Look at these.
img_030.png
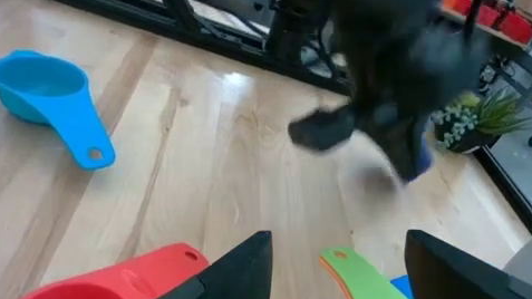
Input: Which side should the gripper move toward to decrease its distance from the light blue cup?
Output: left
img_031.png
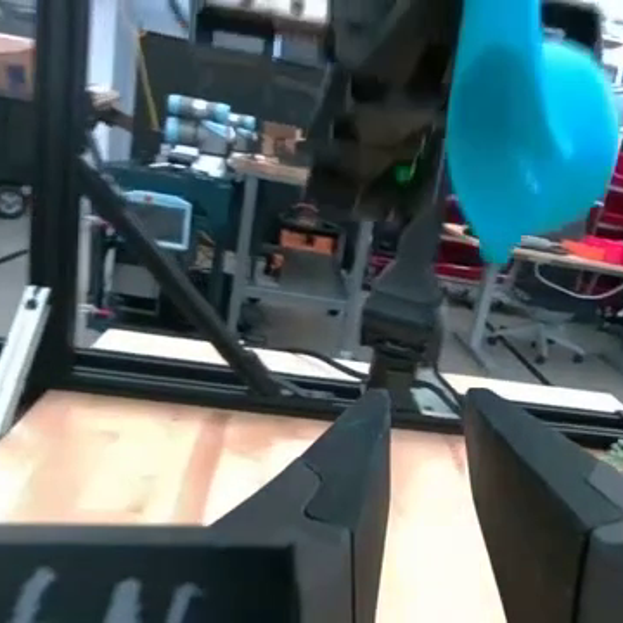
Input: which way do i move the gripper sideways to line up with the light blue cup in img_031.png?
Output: right
